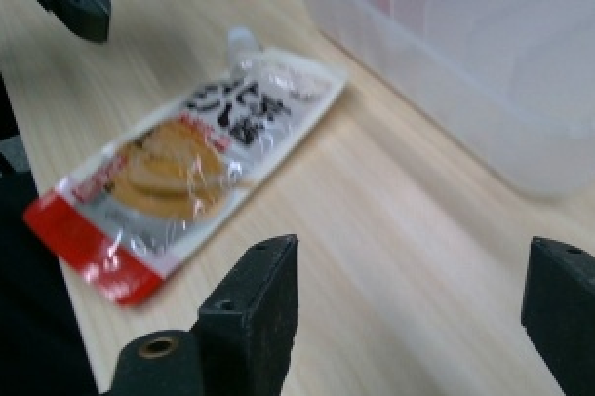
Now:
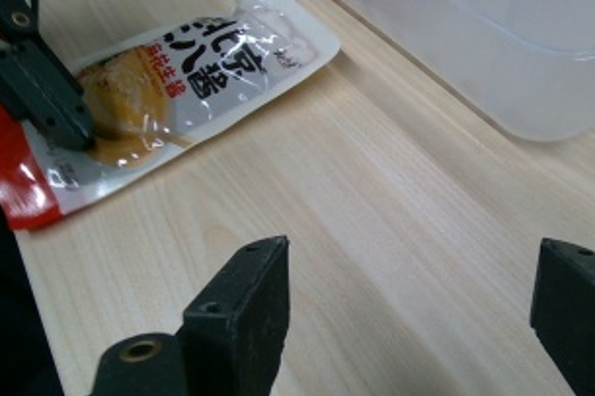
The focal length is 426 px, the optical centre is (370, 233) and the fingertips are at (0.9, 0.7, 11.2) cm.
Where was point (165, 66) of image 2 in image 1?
[203, 127]
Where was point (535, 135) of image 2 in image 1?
[538, 187]
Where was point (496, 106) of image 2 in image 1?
[501, 162]
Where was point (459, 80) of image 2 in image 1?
[467, 138]
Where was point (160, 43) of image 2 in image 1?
[187, 112]
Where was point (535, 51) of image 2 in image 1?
[535, 123]
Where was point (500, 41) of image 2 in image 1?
[503, 112]
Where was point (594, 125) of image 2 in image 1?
[592, 179]
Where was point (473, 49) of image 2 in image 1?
[479, 114]
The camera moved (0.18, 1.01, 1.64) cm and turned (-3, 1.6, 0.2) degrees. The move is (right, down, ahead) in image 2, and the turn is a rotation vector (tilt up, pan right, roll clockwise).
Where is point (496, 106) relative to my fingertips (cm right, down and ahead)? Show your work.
In image 1: (501, 162)
Lens distortion: small
Corrected for the turn = (501, 162) rotated by (3, -1.6, -0.2) degrees = (489, 139)
Parallax in y = 139 - 106 = 33 px
Pixels from centre = 139 - 233 = -94 px
Depth = (focal length * move down - pixels from centre * move ahead) / parallax = (426 * 1.01 - (-94) * 1.64) / 33 = (430.26 - (-154.16)) / 33 = 584.42 / 33 = 17.7 cm
Right of the camera = (x - centre x) * depth / focal length = (496 - 370) * 17.7 / 426 = 5.2 cm
Down from the camera = (y - centre y) * depth / focal length = (106 - 233) * 17.7 / 426 = -5.3 cm
Offset = (right, down, depth) - fingertips = (5.2, -5.3, 17.7) - (0.9, 0.7, 11.2) = (4.3, -6.0, 6.5) cm
If I closed now, would that point be between the fingertips? no
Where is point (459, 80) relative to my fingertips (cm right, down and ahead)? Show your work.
In image 1: (467, 138)
Lens distortion: small
Corrected for the turn = (467, 138) rotated by (3, -1.6, -0.2) degrees = (455, 115)
Parallax in y = 115 - 80 = 35 px
Pixels from centre = 115 - 233 = -118 px
Depth = (focal length * move down - pixels from centre * move ahead) / parallax = (426 * 1.01 - (-118) * 1.64) / 35 = (430.26 - (-193.52)) / 35 = 623.78 / 35 = 17.8 cm
Right of the camera = (x - centre x) * depth / focal length = (459 - 370) * 17.8 / 426 = 3.7 cm
Down from the camera = (y - centre y) * depth / focal length = (80 - 233) * 17.8 / 426 = -6.4 cm
Offset = (right, down, depth) - fingertips = (3.7, -6.4, 17.8) - (0.9, 0.7, 11.2) = (2.8, -7.1, 6.6) cm
If I closed now, would that point be between the fingertips? no
